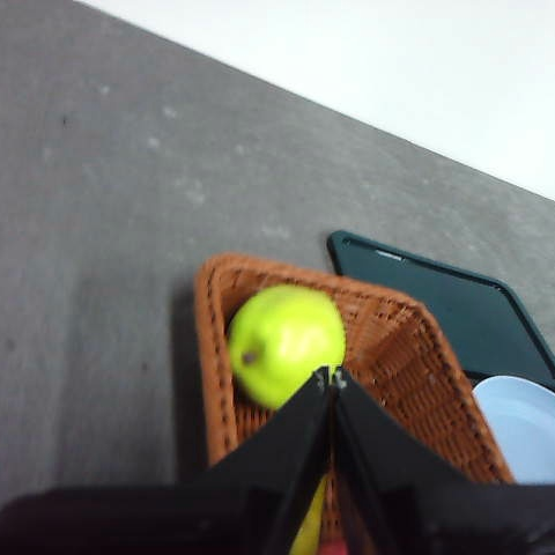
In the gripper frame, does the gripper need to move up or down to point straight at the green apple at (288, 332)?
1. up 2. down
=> 2. down
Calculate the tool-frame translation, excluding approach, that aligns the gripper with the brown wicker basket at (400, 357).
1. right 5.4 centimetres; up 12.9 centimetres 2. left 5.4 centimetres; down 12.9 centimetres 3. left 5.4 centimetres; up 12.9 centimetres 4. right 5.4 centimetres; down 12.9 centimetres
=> 4. right 5.4 centimetres; down 12.9 centimetres
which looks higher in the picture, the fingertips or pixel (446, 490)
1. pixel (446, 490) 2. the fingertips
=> 2. the fingertips
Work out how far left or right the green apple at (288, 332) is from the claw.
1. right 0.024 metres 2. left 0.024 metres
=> 2. left 0.024 metres
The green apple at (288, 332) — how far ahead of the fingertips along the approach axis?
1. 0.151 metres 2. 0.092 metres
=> 1. 0.151 metres
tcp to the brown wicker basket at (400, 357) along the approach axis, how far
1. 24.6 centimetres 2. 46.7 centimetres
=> 1. 24.6 centimetres
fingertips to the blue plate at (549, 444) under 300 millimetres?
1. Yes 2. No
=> 2. No
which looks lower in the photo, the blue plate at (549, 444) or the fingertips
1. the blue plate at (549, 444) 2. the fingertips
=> 1. the blue plate at (549, 444)
